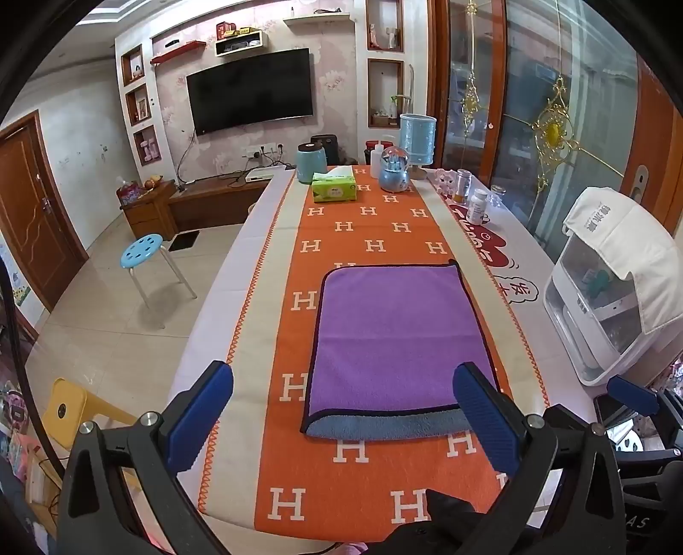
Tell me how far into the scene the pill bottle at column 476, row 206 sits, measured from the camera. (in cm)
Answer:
Relative to the camera, the pill bottle at column 476, row 206 sits at a depth of 64.4 cm.
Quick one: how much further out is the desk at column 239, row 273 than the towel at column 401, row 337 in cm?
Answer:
The extra depth of the desk at column 239, row 273 over the towel at column 401, row 337 is 13.6 cm.
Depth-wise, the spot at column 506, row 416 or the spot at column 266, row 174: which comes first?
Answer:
In the depth comparison of the spot at column 506, row 416 and the spot at column 266, row 174, the closer one is the spot at column 506, row 416.
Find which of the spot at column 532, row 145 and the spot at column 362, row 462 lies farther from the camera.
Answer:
Comparing the spot at column 362, row 462 and the spot at column 532, row 145, the more distant object is the spot at column 532, row 145.
